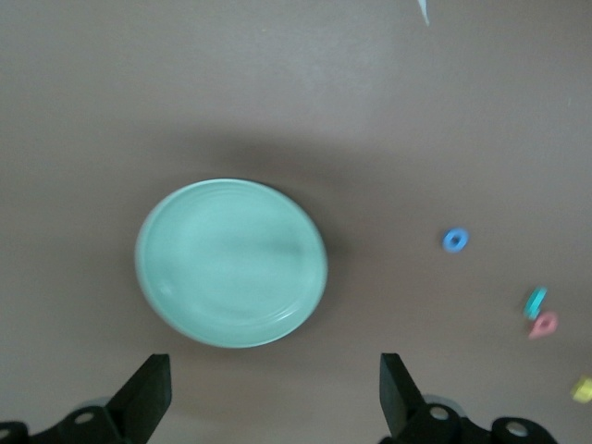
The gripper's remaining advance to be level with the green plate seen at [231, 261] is 9.3 inches.
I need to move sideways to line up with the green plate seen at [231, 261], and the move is 2.6 inches to the left.
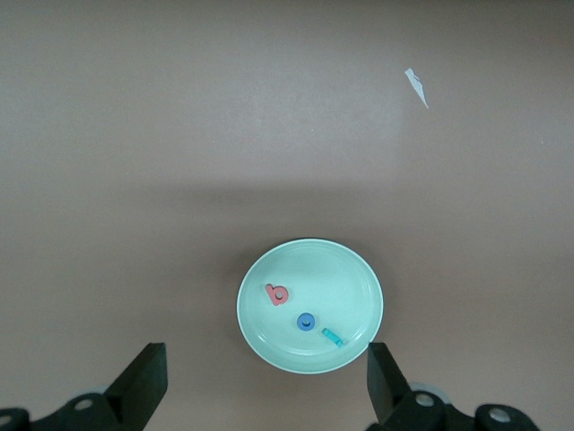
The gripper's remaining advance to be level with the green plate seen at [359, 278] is 12.2 inches.
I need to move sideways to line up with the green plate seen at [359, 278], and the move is 4.1 inches to the right.
